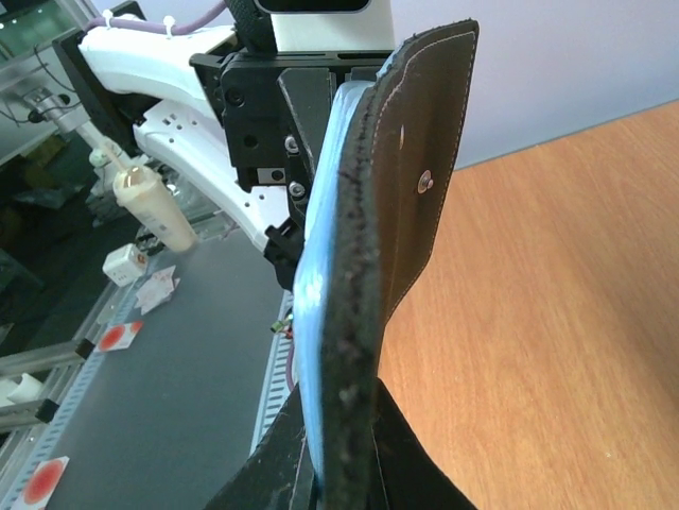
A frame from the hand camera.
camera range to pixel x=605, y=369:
36.6 centimeters
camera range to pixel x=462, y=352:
43.6 centimeters
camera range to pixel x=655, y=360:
35.4 centimeters
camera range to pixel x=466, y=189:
62.9 centimeters
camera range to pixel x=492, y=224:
55.4 centimeters
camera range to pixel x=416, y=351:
46.0 centimeters
